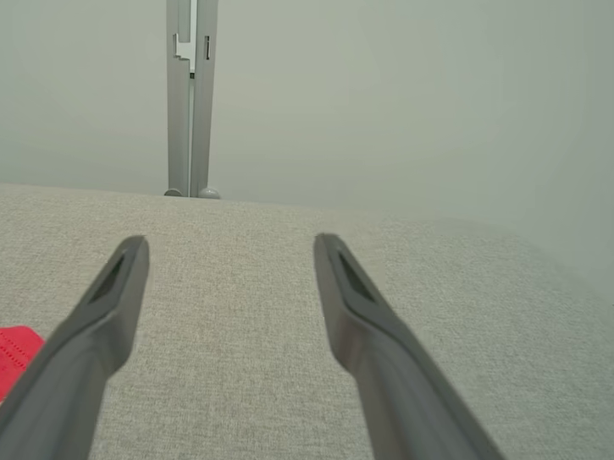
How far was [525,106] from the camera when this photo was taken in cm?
75.7

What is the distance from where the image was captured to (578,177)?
0.84 meters

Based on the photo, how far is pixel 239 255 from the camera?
0.35 m

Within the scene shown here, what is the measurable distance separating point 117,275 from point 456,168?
2.558ft

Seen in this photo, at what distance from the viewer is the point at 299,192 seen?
2.576 ft

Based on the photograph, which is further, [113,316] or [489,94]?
[489,94]

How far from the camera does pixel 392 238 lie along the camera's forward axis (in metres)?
0.44

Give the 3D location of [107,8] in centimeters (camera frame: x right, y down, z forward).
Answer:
(-29.9, -34.3, 57.7)

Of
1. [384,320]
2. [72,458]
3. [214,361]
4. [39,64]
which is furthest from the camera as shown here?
[39,64]

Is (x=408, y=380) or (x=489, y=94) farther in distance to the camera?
(x=489, y=94)

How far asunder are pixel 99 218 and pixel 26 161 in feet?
1.48

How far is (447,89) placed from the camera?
0.72m

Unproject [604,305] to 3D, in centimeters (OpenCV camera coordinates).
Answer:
(25.7, 6.6, 42.4)

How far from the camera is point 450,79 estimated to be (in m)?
0.72

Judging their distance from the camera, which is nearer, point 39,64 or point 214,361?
point 214,361

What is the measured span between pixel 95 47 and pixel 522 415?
2.261 feet

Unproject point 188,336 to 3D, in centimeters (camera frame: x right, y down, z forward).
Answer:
(-7.6, 6.9, 26.3)

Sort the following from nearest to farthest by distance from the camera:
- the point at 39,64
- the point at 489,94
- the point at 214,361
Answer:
the point at 214,361 → the point at 39,64 → the point at 489,94

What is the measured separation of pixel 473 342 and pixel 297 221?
193 mm

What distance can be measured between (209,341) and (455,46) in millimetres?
628

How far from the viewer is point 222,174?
2.457 ft

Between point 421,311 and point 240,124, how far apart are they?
1.578ft

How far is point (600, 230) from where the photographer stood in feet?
2.96
